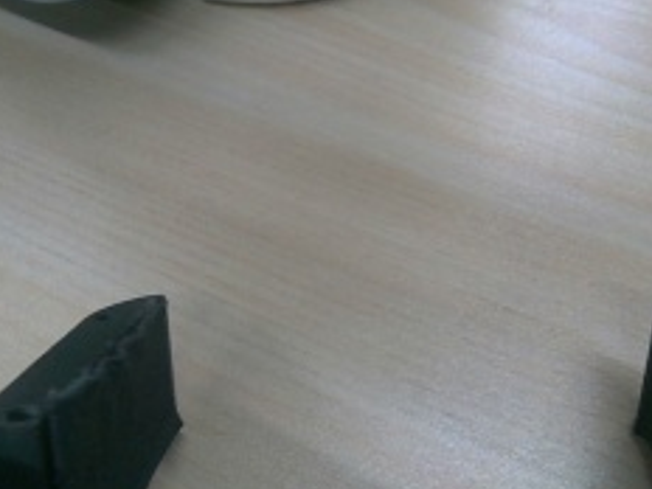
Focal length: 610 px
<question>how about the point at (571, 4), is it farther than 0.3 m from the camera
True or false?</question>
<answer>False</answer>
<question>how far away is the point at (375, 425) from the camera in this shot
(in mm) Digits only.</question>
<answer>104</answer>
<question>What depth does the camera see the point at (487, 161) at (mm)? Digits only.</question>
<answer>133</answer>
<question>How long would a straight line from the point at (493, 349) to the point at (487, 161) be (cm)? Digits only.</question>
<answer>4.4</answer>
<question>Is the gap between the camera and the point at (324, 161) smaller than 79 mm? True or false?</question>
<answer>False</answer>
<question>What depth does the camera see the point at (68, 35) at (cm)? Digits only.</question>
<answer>16.3</answer>
